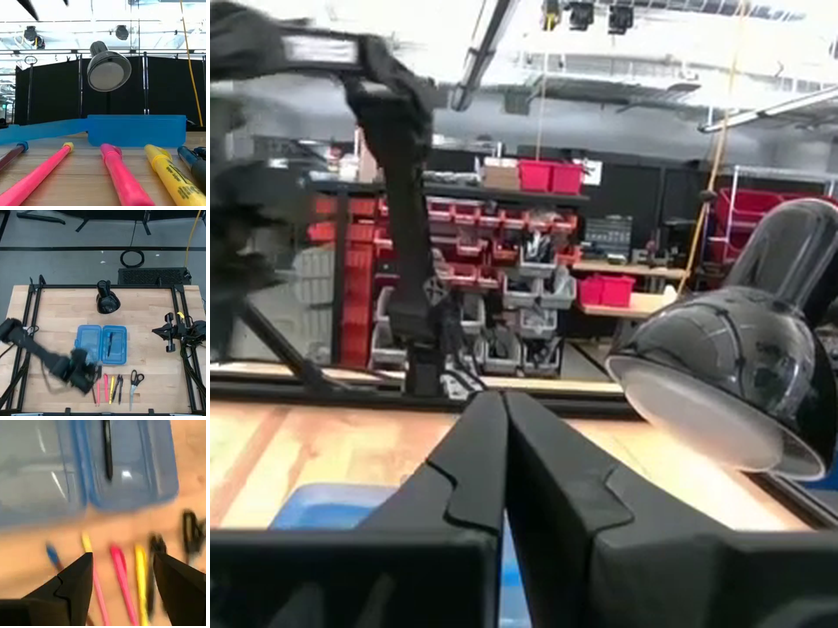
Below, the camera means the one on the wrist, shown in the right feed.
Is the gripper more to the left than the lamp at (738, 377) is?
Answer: yes
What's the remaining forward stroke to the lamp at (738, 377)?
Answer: Something like 15.9 centimeters.
